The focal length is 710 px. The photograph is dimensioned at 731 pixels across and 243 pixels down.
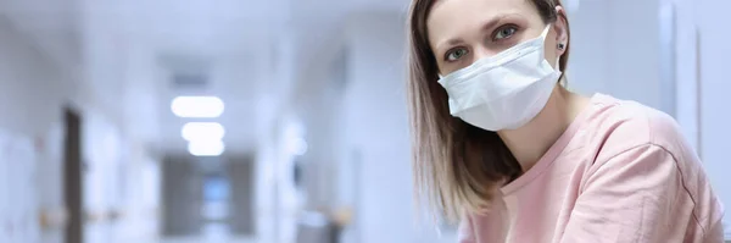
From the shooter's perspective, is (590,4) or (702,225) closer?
(702,225)

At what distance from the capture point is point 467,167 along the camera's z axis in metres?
1.08

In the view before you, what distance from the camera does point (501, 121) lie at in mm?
925

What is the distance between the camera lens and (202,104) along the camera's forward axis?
778cm

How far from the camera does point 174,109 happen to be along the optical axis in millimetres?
8125

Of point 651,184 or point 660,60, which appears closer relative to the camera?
point 651,184

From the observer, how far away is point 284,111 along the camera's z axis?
317 inches

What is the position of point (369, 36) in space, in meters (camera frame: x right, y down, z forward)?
(0.02, -0.49, 4.04)

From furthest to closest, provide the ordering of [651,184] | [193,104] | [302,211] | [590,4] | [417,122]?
[193,104], [302,211], [590,4], [417,122], [651,184]

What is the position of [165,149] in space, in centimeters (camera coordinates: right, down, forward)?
(-416, 58, 1466)

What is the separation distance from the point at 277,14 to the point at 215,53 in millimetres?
1189

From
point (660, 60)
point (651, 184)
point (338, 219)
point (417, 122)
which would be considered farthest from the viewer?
point (338, 219)

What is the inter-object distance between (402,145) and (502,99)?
307cm

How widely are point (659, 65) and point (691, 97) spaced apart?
0.30 meters

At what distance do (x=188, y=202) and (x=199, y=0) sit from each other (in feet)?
48.3

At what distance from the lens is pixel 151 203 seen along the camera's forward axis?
1373 centimetres

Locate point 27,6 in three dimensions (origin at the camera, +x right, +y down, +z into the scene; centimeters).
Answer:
(-179, -61, 375)

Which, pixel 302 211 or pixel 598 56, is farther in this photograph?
pixel 302 211

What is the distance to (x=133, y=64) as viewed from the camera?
5.41m

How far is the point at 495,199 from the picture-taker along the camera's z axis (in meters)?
1.05

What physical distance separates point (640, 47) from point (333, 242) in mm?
3276

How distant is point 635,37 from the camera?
184cm

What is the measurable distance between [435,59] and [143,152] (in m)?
12.3
